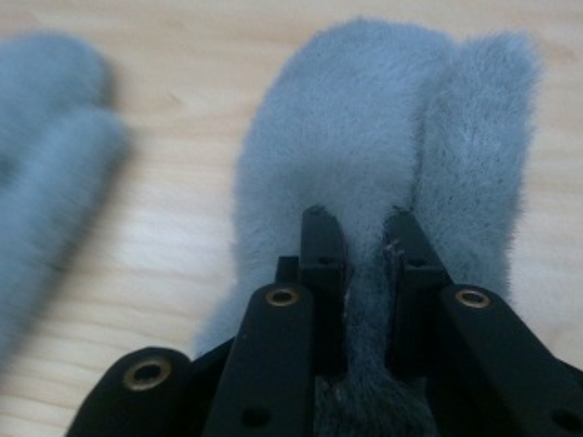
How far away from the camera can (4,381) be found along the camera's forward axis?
0.15m

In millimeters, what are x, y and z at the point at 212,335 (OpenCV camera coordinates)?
(-29, 43, 148)

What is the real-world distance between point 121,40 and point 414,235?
235 millimetres

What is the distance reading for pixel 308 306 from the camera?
0.219 ft

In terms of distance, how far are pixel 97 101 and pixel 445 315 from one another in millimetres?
196

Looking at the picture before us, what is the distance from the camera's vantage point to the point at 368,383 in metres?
0.08

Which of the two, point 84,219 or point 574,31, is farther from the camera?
point 574,31

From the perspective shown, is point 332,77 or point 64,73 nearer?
point 332,77

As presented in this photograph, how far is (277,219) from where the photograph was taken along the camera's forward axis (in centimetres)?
11.4

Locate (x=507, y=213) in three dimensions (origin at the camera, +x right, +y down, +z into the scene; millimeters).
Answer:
(60, -1, 106)

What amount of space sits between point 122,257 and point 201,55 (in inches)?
5.07

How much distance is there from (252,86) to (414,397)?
0.18 metres

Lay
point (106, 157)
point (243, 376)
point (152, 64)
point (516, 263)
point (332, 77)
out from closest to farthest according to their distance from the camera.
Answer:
point (243, 376) < point (332, 77) < point (516, 263) < point (106, 157) < point (152, 64)

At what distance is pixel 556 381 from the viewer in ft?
0.16

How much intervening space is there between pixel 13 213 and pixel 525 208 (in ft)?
0.68

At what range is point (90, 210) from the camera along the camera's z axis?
175 millimetres

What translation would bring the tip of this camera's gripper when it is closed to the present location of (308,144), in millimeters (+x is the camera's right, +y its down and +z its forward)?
(-10, -29, 8)

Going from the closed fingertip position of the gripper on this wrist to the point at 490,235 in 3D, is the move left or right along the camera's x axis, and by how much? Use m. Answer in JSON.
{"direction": "right", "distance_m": 0.038}

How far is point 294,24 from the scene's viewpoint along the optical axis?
0.798 feet

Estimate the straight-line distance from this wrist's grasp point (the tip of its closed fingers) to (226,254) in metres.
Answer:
0.07

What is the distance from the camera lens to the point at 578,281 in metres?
0.15

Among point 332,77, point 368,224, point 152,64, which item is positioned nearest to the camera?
point 368,224

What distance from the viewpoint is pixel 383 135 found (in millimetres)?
113

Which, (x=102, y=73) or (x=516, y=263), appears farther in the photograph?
(x=102, y=73)

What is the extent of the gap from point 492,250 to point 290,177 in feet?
0.20

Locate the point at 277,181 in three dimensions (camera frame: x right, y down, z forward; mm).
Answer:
(-4, -11, 120)

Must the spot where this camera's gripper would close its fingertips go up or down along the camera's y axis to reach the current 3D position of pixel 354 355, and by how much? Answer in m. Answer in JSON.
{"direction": "down", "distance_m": 0.023}
